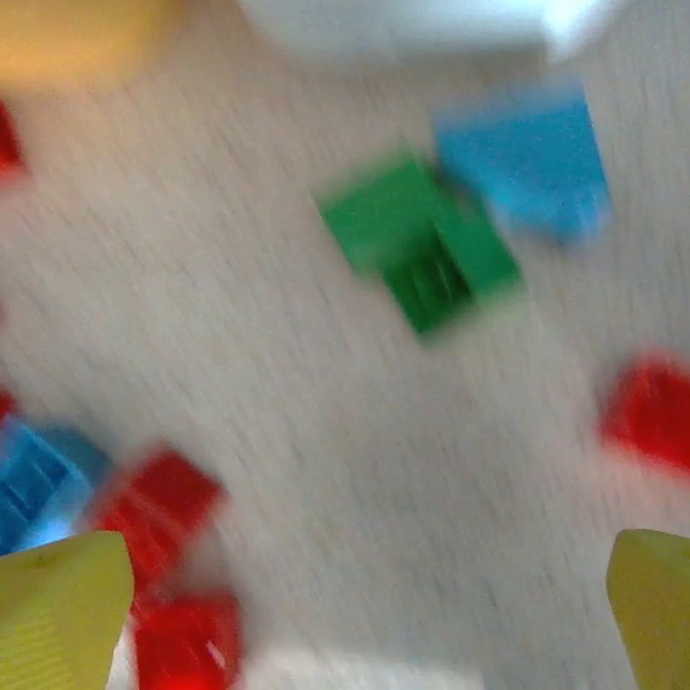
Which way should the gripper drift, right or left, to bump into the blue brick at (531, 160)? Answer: Right.
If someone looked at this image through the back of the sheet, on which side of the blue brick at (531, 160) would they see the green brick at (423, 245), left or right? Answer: Right.
